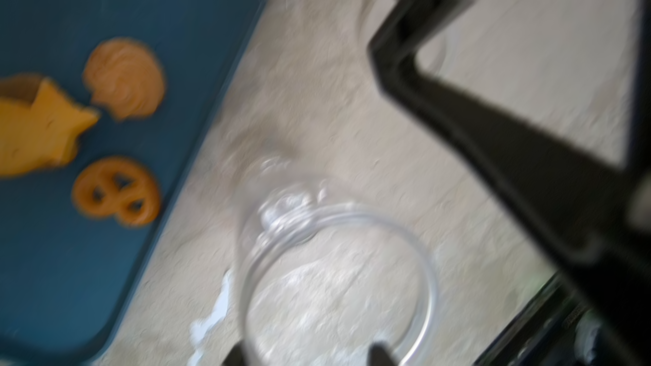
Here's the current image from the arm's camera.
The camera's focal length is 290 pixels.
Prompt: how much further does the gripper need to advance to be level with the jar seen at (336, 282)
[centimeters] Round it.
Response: ~10 cm.

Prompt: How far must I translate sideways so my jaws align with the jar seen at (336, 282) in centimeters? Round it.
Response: 2 cm right.

